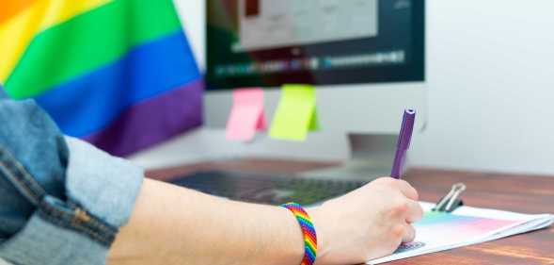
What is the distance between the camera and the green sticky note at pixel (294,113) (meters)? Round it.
1.3 m
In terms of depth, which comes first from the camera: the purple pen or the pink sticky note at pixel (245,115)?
the purple pen
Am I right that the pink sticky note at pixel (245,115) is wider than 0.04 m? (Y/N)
Y
